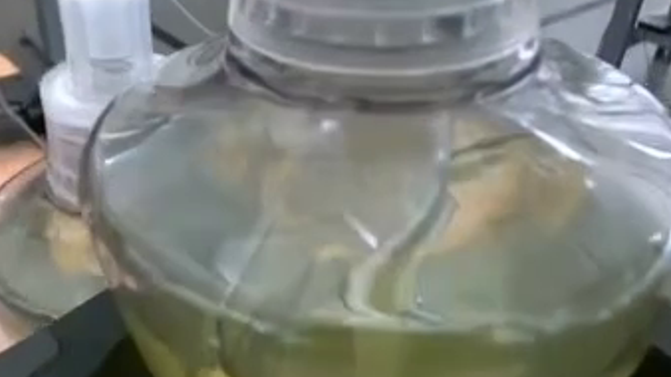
What left-right shift would put the TCP in line with the bottle at pixel (392, 187)? Probably 0.1 cm to the right.
In the gripper frame, what's the up/down move from the current aim to the bottle at pixel (392, 187)? 2.9 cm up in the tool frame.
